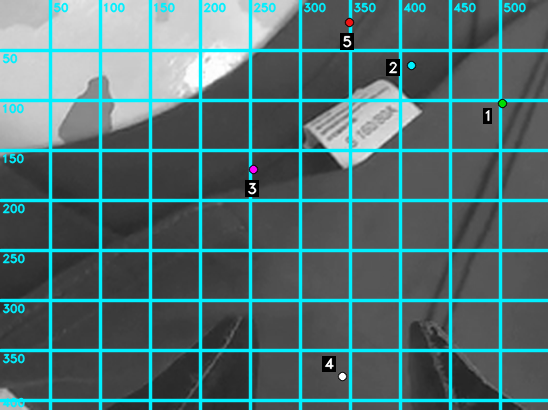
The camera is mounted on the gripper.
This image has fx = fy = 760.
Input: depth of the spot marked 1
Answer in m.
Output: 0.229
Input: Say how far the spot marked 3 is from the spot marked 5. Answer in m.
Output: 0.051
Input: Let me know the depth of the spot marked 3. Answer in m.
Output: 0.216
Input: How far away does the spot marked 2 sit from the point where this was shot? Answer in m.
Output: 0.223
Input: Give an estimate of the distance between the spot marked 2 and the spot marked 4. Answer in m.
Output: 0.098
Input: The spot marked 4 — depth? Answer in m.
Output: 0.235
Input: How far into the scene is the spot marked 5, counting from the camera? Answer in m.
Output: 0.218
